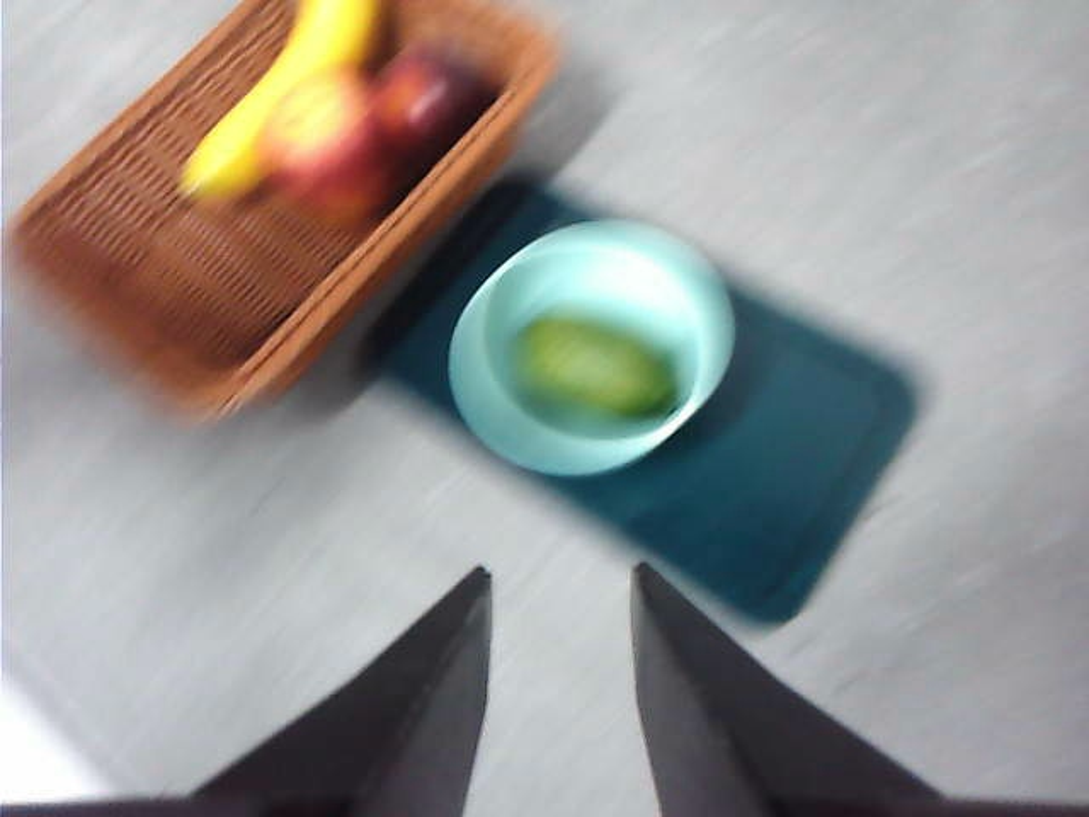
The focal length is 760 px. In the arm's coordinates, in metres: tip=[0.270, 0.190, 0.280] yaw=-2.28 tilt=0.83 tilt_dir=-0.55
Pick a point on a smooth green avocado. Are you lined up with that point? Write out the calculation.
Smooth green avocado: pixel (594, 365)
Going straight down, the gripper lands at: (649, 710)
Offset right in the image ~ -0.015 m
Offset up in the image ~ 0.142 m
Image right, in the arm's axes = (cos(yaw), sin(yaw)) = (cos(-2.28), sin(-2.28)) = (-0.651, -0.759)
Image up, in the arm's axes = (-sin(yaw), cos(yaw)) = (0.759, -0.651)
Move = offset right * image right + offset up * image up = -0.015 * (-0.651, -0.759) + 0.142 * (0.759, -0.651) = (0.118, -0.081) m
New position = tip + move = (0.270, 0.190) + (0.118, -0.081) = (0.388, 0.109) m
Distance to move = sqrt(0.118**2 + (-0.081)**2) = 0.143 m
Lined up (within 0.02 m)? 0.143 >= 0.02, so no
